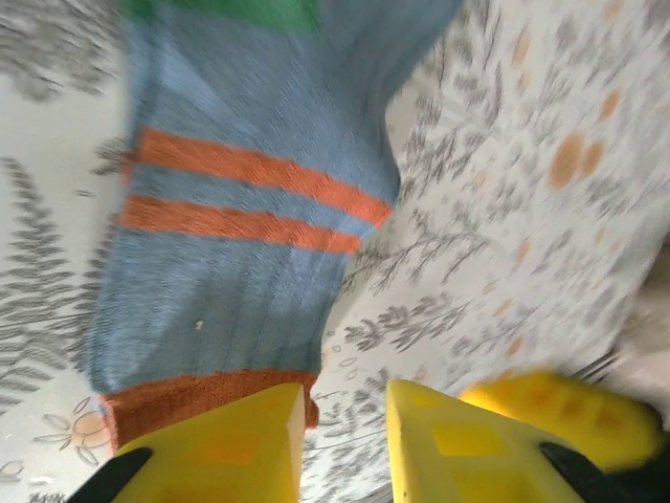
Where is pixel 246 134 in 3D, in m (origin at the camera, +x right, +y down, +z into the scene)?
(-0.028, -0.036, 0.124)

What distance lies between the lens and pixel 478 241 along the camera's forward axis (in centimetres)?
25.2

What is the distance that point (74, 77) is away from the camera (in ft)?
0.339

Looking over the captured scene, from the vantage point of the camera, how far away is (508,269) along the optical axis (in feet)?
0.953

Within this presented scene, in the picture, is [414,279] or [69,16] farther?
[414,279]

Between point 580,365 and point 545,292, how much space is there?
0.240m

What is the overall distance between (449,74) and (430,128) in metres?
0.024

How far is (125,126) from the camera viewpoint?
0.375 ft

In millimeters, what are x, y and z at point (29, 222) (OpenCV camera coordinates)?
(-84, -8, 110)

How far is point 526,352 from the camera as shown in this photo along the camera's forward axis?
37.9 centimetres

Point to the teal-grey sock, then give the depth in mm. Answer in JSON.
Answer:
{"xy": [240, 272], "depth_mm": 144}

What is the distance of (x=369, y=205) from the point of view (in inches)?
6.07

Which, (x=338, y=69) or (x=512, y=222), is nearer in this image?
(x=338, y=69)

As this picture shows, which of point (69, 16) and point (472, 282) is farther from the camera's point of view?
point (472, 282)

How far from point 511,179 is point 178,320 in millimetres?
204

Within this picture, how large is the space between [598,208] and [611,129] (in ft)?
0.236

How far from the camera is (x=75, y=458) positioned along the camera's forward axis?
5.72 inches

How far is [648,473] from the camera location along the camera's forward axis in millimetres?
146
